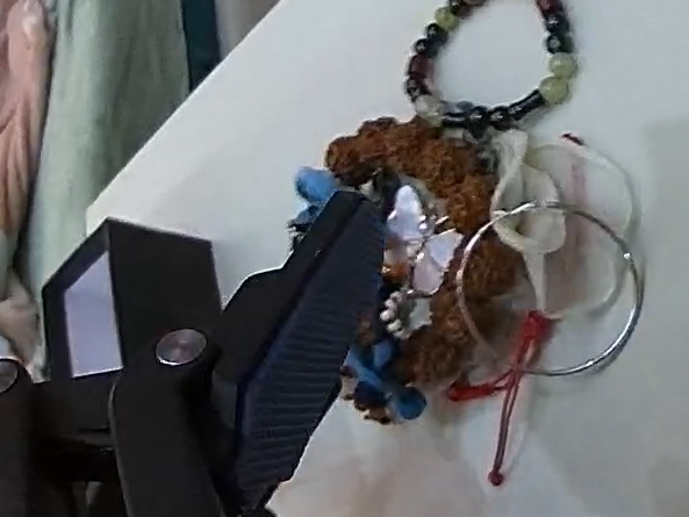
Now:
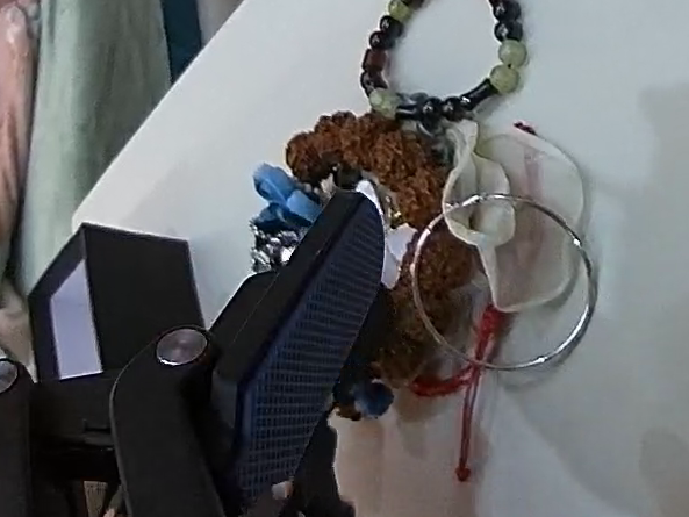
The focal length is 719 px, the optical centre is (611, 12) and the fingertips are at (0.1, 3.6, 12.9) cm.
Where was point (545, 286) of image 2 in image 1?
[590, 294]
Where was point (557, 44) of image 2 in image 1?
[607, 59]
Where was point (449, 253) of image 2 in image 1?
[495, 259]
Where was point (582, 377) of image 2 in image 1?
[613, 385]
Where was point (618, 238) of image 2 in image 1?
[664, 248]
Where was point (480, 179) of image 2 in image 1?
[527, 188]
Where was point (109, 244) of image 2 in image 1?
[133, 240]
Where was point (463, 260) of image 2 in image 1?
[508, 267]
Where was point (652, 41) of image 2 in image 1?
out of view
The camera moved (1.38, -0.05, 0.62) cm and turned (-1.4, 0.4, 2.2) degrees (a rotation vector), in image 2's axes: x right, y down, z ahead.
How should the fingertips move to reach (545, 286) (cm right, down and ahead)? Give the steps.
In image 1: (590, 294)
Lens distortion: noticeable, but triangulation still works here
Without the rotation = (590, 294) rotated by (1.4, -0.4, -2.2) degrees = (596, 275)
Parallax in x = 596 − 545 = 51 px
Pixels from centre = 596 − 611 = -15 px
Depth = (focal length × move right − pixels from centre × move ahead) / parallax = (719 × 1.38 − (-15) × 0.62) / 51 = (992.22 − (-9.3)) / 51 = 1001.52 / 51 = 19.6 cm
Right of the camera ≈ -1.9 cm
Down from the camera ≈ 7.9 cm
Offset = (right, down, depth) − fingertips = (-1.9, 7.9, 19.6) − (0.1, 3.6, 12.9) = (-2.0, 4.3, 6.7) cm
Would closing now pinch that exact spot? no
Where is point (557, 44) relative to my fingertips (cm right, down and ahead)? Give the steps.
In image 1: (607, 59)
Lens distortion: small
Without the rotation = (607, 59) rotated by (1.4, -0.4, -2.2) degrees = (603, 42)
Parallax in x = 603 − 557 = 46 px
Pixels from centre = 603 − 611 = -8 px
Depth = (focal length × move right − pixels from centre × move ahead) / parallax = (719 × 1.38 − (-8) × 0.62) / 46 = (992.22 − (-4.96)) / 46 = 997.18 / 46 = 21.7 cm
Right of the camera = (x − centre x) × depth / focal length = (557 − 611) × 21.7 / 719 = -1.6 cm
Down from the camera = (y − centre y) × depth / focal length = (44 − 12) × 21.7 / 719 = 1.0 cm
Offset = (right, down, depth) − fingertips = (-1.6, 1.0, 21.7) − (0.1, 3.6, 12.9) = (-1.7, -2.6, 8.8) cm
Would closing now pinch that exact spot? no
